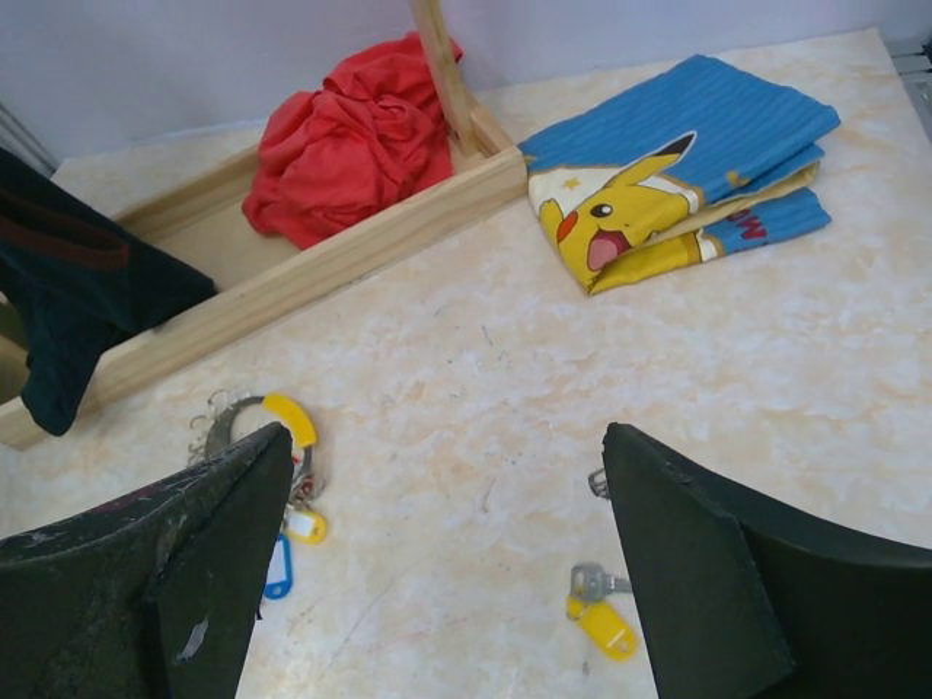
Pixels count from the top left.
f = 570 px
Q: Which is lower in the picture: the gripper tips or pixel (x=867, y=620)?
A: pixel (x=867, y=620)
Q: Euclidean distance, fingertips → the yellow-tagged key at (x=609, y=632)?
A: 25.8 centimeters
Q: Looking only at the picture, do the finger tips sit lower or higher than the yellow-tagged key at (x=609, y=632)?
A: higher
